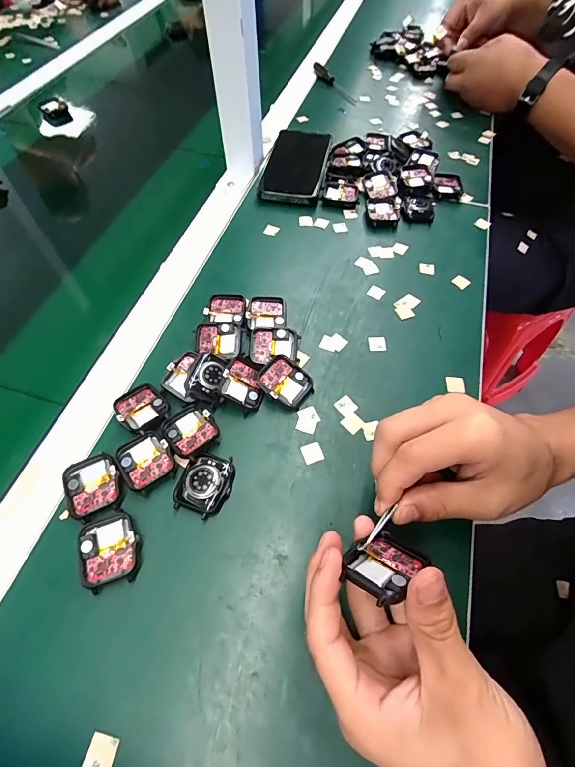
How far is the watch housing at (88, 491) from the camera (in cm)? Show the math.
Endpoints: (66, 499), (120, 476)
Real size ≈ 4.5 cm
Apparent size = √((120 - 66)² + (499 - 476)²) = 59 px
Focal length ≈ 380 px
Depth = focal length × real size / apparent size = 380 × 4.5 / 59 = 29.0 cm
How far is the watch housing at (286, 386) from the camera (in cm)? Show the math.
Endpoints: (265, 365), (305, 399)
Real size ≈ 4.6 cm
Apparent size = √((305 - 265)² + (399 - 365)²) = 52 px
Depth = focal length × real size / apparent size = 380 × 4.6 / 52 = 33.6 cm
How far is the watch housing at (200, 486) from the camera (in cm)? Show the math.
Endpoints: (225, 459), (203, 519)
Real size ≈ 4.9 cm
Apparent size = √((225 - 203)² + (519 - 459)²) = 64 px
Depth = focal length × real size / apparent size = 380 × 4.9 / 64 = 29.1 cm
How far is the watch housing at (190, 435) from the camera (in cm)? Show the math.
Endpoints: (170, 447), (214, 418)
Real size ≈ 4.3 cm
Apparent size = √((214 - 170)² + (447 - 418)²) = 53 px
Depth = focal length × real size / apparent size = 380 × 4.3 / 53 = 30.8 cm
